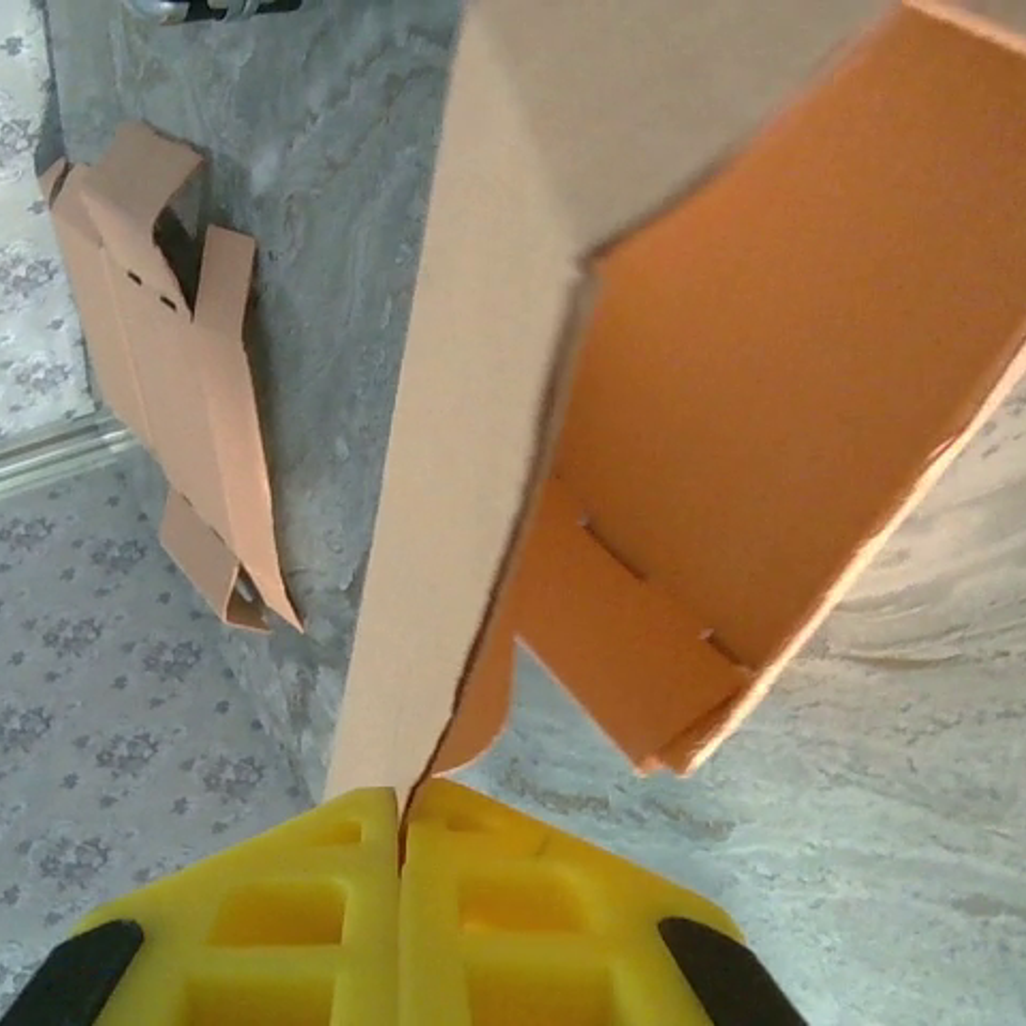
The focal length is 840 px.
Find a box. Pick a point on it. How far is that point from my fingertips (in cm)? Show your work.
Where the fingertips would meet: pixel (401, 830), depth ≈ 9.3 cm
Box: pixel (163, 304), depth ≈ 41.5 cm
Forward = object depth - fingertip depth = 41.5 - 9.3 = 32.2 cm
Right of the fingertips ≈ -11.5 cm
Down from the fingertips ≈ -14.0 cm
Straight-line distance = sqrt(forward^2 + right^2 + down^2) = sqrt(32.2^2 + (-11.5)^2 + (-14.0)^2) = 36.9 cm
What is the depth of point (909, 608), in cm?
16.6
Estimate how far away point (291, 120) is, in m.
0.296
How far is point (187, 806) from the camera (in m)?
0.647
